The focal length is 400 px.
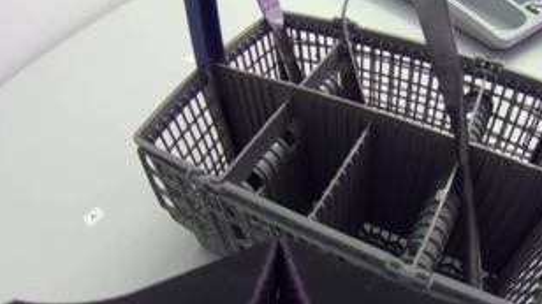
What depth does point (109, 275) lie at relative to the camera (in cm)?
29.0

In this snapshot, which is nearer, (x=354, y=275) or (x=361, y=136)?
(x=354, y=275)

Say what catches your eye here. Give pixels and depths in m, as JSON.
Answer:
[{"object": "grey cutlery basket", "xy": [192, 173], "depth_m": 0.189}]

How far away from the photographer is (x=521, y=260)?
183mm

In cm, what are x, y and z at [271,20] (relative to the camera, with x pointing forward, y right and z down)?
(27.3, 0.0, -9.4)

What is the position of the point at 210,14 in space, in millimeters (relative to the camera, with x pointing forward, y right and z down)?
(217, -35, -78)

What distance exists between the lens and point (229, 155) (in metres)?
0.29

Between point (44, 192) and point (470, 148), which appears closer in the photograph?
point (470, 148)

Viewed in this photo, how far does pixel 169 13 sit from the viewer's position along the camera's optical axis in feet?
1.88

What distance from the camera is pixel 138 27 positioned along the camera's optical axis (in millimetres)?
558

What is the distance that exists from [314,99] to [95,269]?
22.3 cm

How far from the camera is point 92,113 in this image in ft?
1.42

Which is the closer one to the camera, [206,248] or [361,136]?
[361,136]

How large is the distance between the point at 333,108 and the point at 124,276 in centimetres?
20.7

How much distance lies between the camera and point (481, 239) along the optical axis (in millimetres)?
213

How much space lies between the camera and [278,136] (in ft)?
0.75

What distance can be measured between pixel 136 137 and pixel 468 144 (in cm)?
17.3
